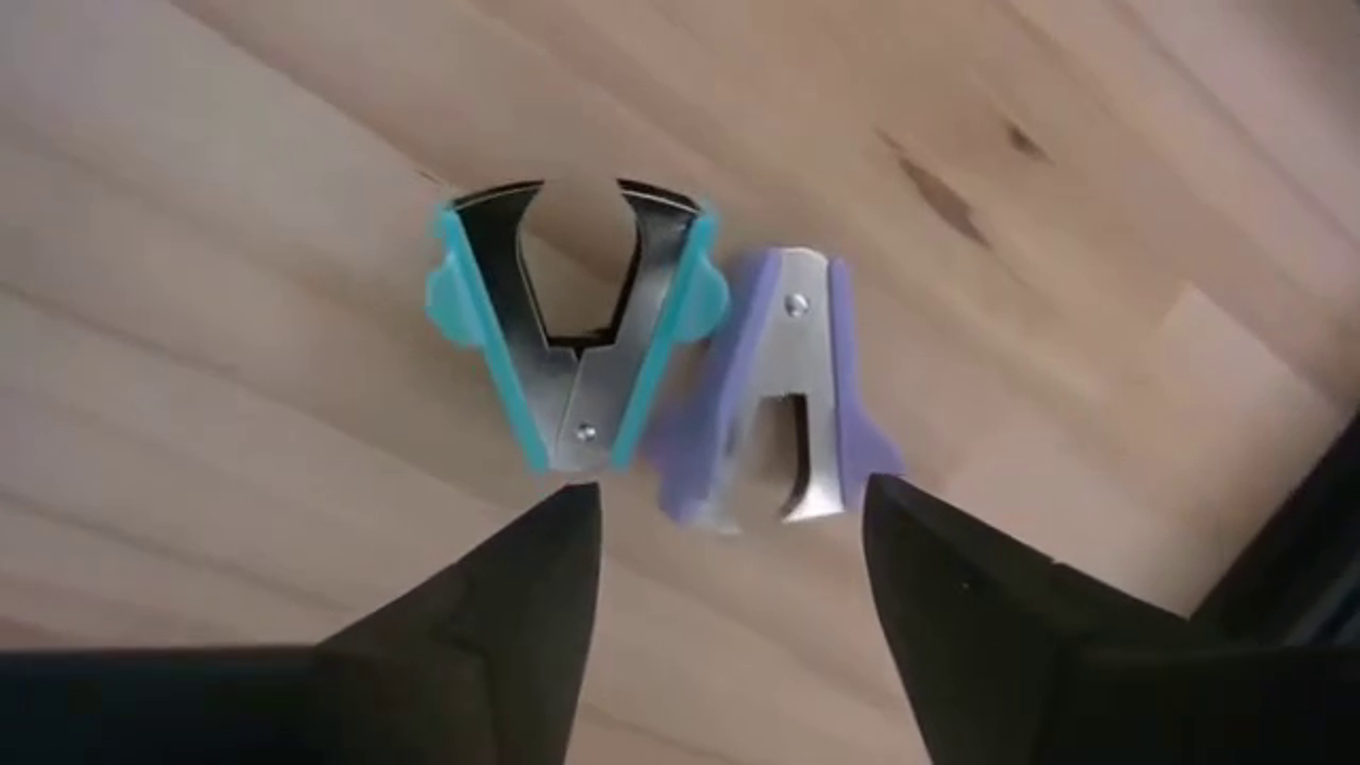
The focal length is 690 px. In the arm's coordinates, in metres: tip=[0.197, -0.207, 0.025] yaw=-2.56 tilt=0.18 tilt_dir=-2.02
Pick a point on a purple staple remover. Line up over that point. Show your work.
Purple staple remover: at (780, 351)
Spot straight below the gripper: (710, 452)
Offset right in the image ≈ 0.014 m
Offset up in the image ≈ 0.020 m
Image right, in the arm's axes = (cos(yaw), sin(yaw)) = (cos(-2.56), sin(-2.56)) = (-0.836, -0.549)
Image up, in the arm's axes = (-sin(yaw), cos(yaw)) = (0.549, -0.836)
Move = offset right × image right + offset up × image up = 0.014 × (-0.836, -0.549) + 0.020 × (0.549, -0.836) = (-0.001, -0.024) m
Goal = tip + move = (0.197, -0.207) + (-0.001, -0.024) = (0.196, -0.231) m
Distance to move = √((-0.001)² + (-0.024)²) = 0.024 m
Already lined up (within 0.02 m)? 0.024 ≥ 0.02, so no
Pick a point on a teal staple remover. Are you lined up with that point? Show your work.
Teal staple remover: at (579, 383)
Spot straight below the gripper: (710, 452)
Offset right in the image ≈ -0.025 m
Offset up in the image ≈ 0.015 m
Image right, in the arm's axes = (cos(yaw), sin(yaw)) = (cos(-2.56), sin(-2.56)) = (-0.836, -0.549)
Image up, in the arm's axes = (-sin(yaw), cos(yaw)) = (0.549, -0.836)
Move = offset right × image right + offset up × image up = -0.025 × (-0.836, -0.549) + 0.015 × (0.549, -0.836) = (0.029, 0.001) m
Goal = tip + move = (0.197, -0.207) + (0.029, 0.001) = (0.226, -0.206) m
Distance to move = √(0.029² + 0.001²) = 0.029 m
Lined up (within 0.02 m)? 0.029 ≥ 0.02, so no
